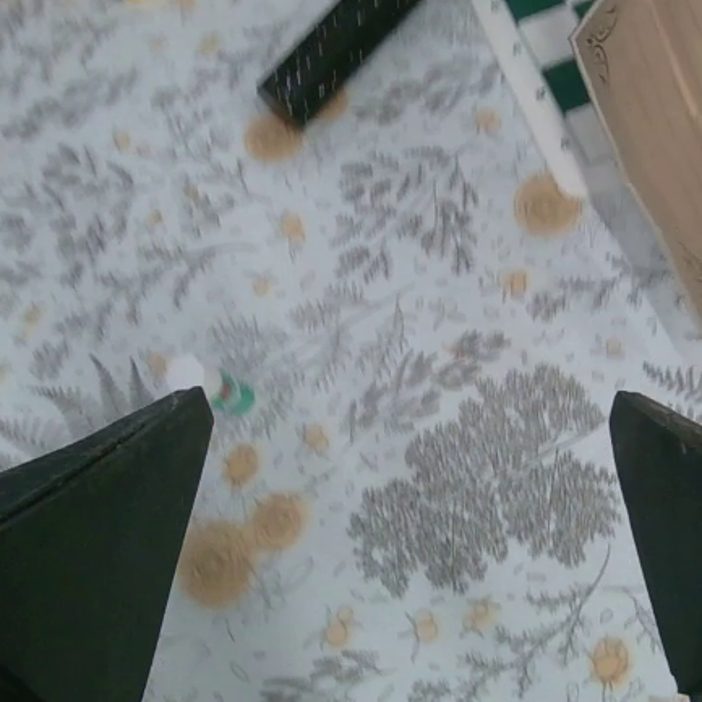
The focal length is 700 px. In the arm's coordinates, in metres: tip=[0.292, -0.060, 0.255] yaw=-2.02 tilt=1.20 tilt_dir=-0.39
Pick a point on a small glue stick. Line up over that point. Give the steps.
Small glue stick: pixel (231, 394)
Going straight down, the gripper lands at: (470, 495)
Error right in the image ≈ -0.119 m
Error up in the image ≈ 0.047 m
Image right, in the arm's axes = (cos(yaw), sin(yaw)) = (cos(-2.02), sin(-2.02)) = (-0.434, -0.901)
Image up, in the arm's axes = (-sin(yaw), cos(yaw)) = (0.901, -0.434)
Move = error right × image right + error up × image up = -0.119 × (-0.434, -0.901) + 0.047 × (0.901, -0.434) = (0.094, 0.087) m
Target = tip + move = (0.292, -0.060) + (0.094, 0.087) = (0.386, 0.027) m
Distance to move = √(0.094² + 0.087²) = 0.128 m
Lined up to begin with (within 0.02 m)? 0.128 ≥ 0.02, so no
